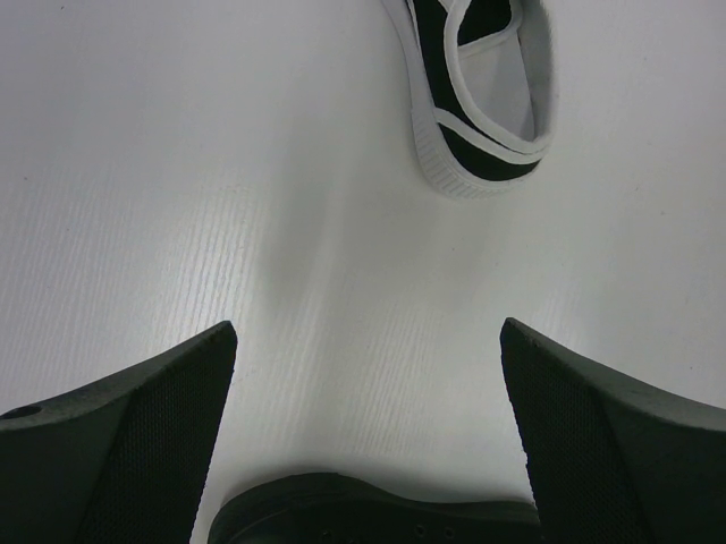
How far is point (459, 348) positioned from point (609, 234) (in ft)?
0.468

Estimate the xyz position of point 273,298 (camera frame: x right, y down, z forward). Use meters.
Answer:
(-0.062, 0.016, 0.291)

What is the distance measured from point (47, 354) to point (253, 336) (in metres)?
0.124

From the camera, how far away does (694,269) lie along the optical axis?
34.7cm

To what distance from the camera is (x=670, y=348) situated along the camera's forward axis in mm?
350

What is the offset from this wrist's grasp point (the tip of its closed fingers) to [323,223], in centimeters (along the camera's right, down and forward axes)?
(-2.8, -5.1, 14.3)

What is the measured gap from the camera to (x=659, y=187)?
33.5 centimetres

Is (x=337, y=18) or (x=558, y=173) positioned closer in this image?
(x=337, y=18)

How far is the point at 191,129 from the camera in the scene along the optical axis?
273 mm

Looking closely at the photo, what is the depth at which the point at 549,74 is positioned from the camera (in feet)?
0.784

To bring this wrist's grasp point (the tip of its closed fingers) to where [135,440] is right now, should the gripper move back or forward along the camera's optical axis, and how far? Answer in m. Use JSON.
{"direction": "back", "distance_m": 0.063}

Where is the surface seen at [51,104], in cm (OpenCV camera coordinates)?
(-18.7, -9.9, 25.8)

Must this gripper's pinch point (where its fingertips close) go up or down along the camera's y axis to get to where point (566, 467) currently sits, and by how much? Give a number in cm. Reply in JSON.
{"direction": "down", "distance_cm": 2.5}

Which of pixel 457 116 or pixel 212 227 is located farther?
pixel 212 227

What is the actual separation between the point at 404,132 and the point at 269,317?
0.152m

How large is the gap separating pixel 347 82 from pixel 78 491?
0.887 ft

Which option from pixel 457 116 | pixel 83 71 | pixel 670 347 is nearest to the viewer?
pixel 457 116

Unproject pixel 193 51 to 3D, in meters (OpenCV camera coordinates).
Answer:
(-0.107, -0.136, 0.269)

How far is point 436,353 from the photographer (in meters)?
0.315

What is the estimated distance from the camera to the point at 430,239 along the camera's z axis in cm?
30.6

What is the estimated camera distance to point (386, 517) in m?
0.287

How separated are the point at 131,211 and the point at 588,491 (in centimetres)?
27.6

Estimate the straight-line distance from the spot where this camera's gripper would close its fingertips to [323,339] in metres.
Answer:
0.155

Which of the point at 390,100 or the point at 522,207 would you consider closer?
the point at 390,100

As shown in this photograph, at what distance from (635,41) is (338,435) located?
0.355 m

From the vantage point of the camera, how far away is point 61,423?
0.067 meters

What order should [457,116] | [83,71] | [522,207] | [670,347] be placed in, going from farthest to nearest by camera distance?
[670,347]
[522,207]
[83,71]
[457,116]
